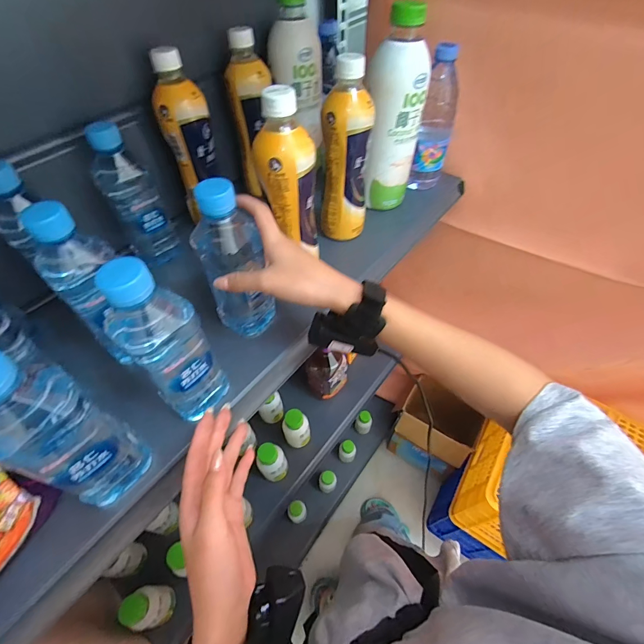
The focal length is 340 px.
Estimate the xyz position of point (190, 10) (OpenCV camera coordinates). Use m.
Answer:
(-0.200, -0.475, 0.518)

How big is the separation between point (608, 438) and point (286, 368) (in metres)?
0.298

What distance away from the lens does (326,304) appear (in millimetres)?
297

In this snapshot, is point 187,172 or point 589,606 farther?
point 187,172

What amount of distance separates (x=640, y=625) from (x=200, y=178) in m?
0.566

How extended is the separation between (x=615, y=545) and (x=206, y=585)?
0.259 metres

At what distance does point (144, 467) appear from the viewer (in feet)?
1.012

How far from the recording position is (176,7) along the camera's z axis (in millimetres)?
517

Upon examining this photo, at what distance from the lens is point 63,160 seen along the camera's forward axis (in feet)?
1.309

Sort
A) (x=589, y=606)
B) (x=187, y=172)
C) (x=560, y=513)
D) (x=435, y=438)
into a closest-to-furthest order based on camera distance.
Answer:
(x=589, y=606)
(x=560, y=513)
(x=187, y=172)
(x=435, y=438)

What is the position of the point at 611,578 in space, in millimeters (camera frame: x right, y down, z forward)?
(170, 150, 199)

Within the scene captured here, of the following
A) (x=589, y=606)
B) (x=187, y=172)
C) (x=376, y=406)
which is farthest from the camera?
(x=376, y=406)

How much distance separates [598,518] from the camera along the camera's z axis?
0.718 feet

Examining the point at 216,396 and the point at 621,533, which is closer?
the point at 621,533

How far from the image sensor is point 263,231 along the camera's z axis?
31.6cm

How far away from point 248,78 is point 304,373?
2.000 feet

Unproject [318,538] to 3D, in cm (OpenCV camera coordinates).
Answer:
(-1.3, 75.6, 118.7)

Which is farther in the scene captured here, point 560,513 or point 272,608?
point 272,608

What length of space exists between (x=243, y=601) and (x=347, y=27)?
0.806 m

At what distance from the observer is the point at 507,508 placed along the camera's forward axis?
10.96 inches

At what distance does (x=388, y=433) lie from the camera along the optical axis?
133.1 cm

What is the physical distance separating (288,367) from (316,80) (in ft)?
1.436

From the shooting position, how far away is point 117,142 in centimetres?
37.8
